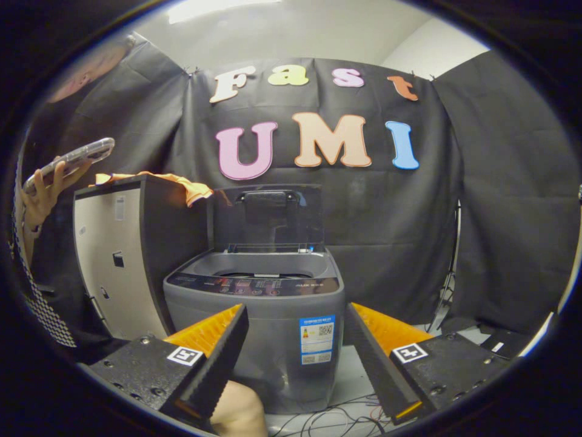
Which is nearer to us in this shot, the spot at 399,104 or the control panel markings at 254,285?
control panel markings at 254,285
What depth does the camera see the spot at 375,200 at (meters)? Number only.
0.779
Please compare the spot at 301,348 and the orange cloth at 196,191 and say which is nearer to the camera.
spot at 301,348
I want to know how far the orange cloth at 196,191 is from the control panel markings at 254,285. Report lengths in meters. Number only.
0.316
For this image, determine the depth of the spot at 231,164. Report lengths in meters. Number only.
0.840
Which of these is closer to the viewer: the spot at 319,95 or the spot at 150,265?
spot at 150,265
please estimate depth for the spot at 257,283
Report lengths in meters. Number only.
0.356
